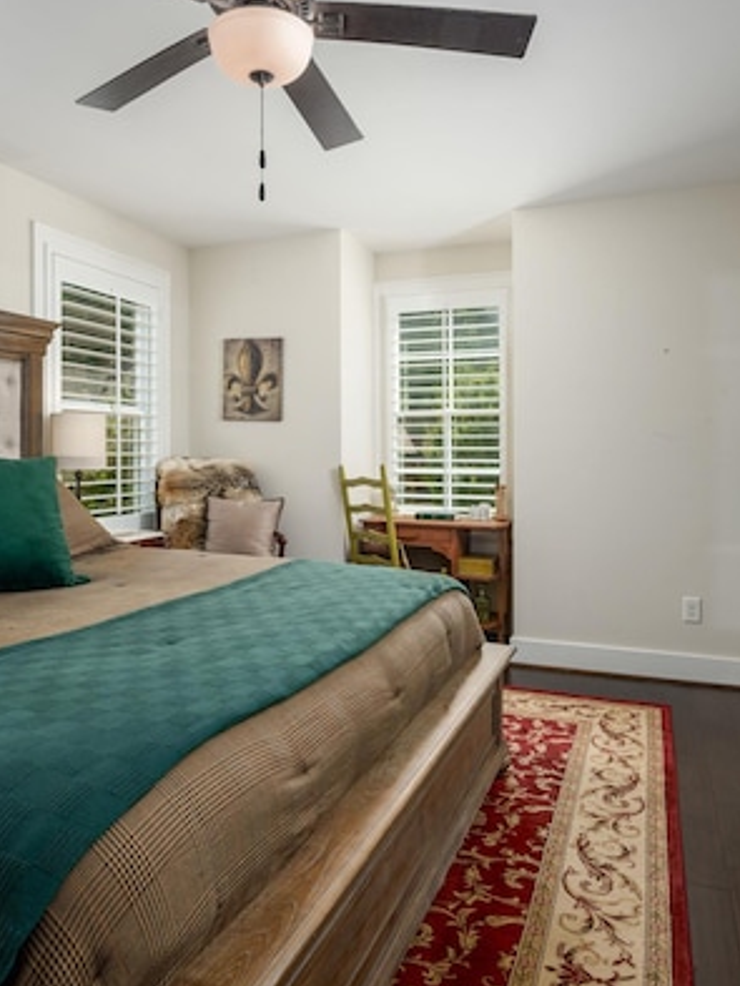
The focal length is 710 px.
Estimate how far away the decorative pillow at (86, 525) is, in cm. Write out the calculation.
Opposite edges: (59, 480), (81, 556)
Real size ≈ 31.2 cm
Size in the image = √((81 - 59)² + (556 - 480)²) = 79 px
Distance = focal length · real size / size in the image = 710 · 31.2 / 79 = 280.4 cm
